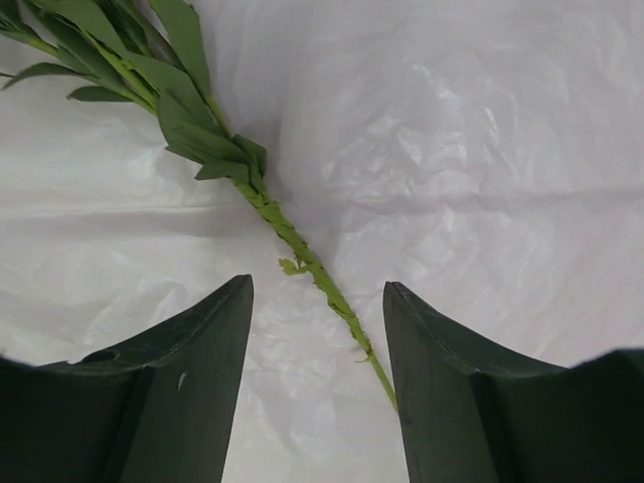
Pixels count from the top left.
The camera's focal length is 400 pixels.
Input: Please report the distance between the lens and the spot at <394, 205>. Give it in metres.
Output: ~0.197 metres
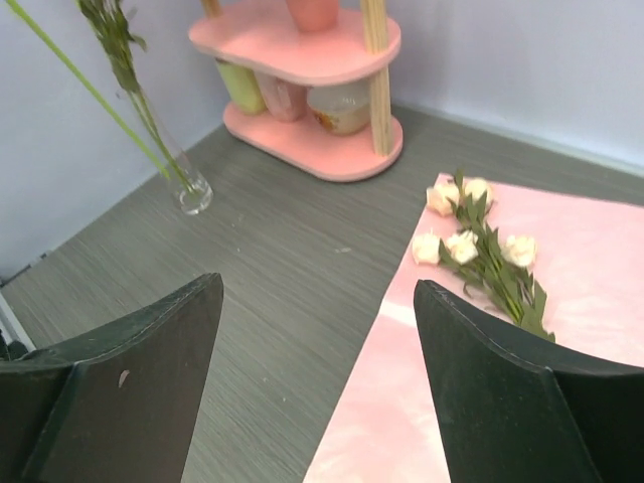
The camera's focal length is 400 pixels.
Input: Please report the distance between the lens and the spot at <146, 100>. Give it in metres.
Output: ~0.540 metres
